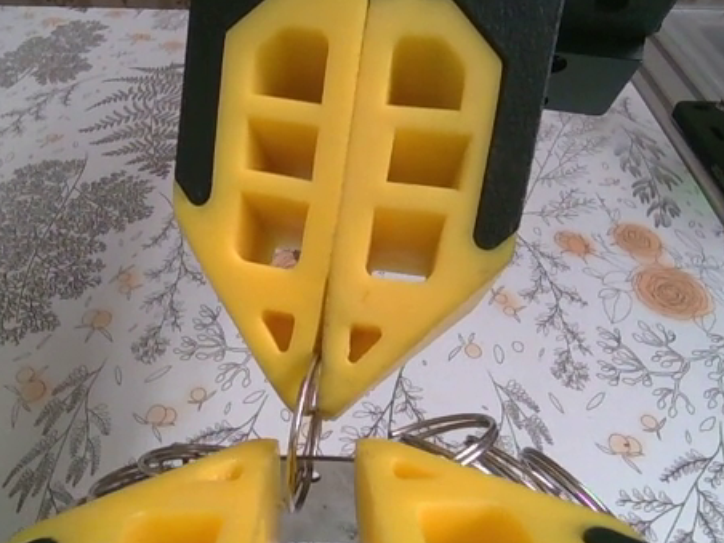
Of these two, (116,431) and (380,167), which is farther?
(116,431)

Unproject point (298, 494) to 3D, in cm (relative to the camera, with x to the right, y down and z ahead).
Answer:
(-1.0, 3.5, 10.0)

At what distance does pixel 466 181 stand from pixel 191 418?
222 mm

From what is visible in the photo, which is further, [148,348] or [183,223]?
[148,348]

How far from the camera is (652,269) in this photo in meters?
0.361

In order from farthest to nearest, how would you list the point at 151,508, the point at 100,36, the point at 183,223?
1. the point at 100,36
2. the point at 183,223
3. the point at 151,508

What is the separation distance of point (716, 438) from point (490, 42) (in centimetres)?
26.5

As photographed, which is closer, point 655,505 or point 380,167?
point 380,167

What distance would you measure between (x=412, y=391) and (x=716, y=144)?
0.981 feet

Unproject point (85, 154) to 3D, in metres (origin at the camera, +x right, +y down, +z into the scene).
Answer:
(-0.188, -0.080, 0.407)

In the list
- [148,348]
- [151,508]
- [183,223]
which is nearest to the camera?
[151,508]

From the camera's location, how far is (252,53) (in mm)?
90

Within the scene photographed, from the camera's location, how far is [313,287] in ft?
0.302

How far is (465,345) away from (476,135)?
0.237 m

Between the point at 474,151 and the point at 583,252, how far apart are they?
0.302m

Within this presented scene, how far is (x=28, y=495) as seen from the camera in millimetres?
245

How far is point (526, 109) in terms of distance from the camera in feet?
0.284

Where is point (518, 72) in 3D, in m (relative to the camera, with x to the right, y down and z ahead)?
(0.021, -0.027, 0.086)

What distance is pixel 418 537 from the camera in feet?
0.217

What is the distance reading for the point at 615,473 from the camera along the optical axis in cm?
27.3

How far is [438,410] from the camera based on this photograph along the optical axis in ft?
0.945

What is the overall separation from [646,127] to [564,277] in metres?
0.185

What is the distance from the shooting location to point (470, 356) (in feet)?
1.018
